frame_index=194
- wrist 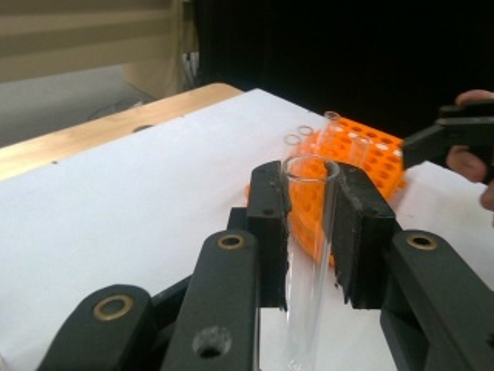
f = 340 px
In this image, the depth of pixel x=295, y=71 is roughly 53 in.
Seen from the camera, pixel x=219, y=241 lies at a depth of 3 in.
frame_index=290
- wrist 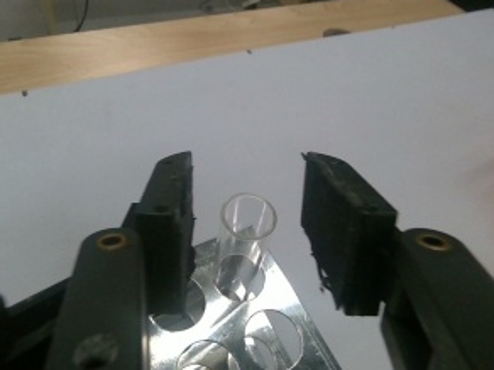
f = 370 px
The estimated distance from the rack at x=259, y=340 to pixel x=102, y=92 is 9 in.
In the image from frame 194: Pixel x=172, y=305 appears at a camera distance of 3 in.
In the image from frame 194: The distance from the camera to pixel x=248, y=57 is 58 in.
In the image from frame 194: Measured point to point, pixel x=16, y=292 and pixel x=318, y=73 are 47 in apart.
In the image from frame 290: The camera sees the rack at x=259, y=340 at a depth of 5 in.
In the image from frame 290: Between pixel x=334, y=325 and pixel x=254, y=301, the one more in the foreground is pixel x=254, y=301.
